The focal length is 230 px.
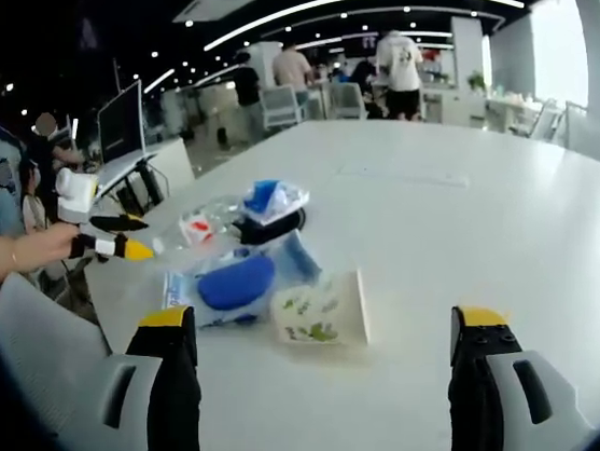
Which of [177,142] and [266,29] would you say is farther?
[266,29]

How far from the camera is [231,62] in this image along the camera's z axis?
4.41 metres

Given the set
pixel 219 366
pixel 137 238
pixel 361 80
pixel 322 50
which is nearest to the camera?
pixel 219 366

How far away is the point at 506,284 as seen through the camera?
18.4cm

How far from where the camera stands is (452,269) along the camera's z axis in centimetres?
23.2

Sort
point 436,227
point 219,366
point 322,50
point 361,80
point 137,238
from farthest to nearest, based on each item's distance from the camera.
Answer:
point 322,50, point 361,80, point 137,238, point 436,227, point 219,366

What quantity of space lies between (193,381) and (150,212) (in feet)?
2.09

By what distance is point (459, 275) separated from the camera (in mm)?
222

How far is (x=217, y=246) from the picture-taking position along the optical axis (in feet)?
1.20

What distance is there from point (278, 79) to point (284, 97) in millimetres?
525

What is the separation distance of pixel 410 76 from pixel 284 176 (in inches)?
92.36

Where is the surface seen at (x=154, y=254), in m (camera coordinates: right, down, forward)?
(-0.286, 0.060, 0.381)

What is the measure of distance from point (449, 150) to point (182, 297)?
0.72 m

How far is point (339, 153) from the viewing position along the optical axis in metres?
0.62

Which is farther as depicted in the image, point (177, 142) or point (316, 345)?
point (177, 142)

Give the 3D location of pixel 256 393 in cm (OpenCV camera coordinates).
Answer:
(-4.4, 15.5, 16.7)

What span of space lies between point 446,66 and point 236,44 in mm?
5117

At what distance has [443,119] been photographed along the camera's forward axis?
7.328 ft

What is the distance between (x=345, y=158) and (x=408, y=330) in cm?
48.9

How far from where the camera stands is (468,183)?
0.37 m

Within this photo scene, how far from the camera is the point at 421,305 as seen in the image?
0.21m

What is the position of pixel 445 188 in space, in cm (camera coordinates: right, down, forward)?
(28.4, -7.0, 38.0)

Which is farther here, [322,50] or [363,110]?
[322,50]
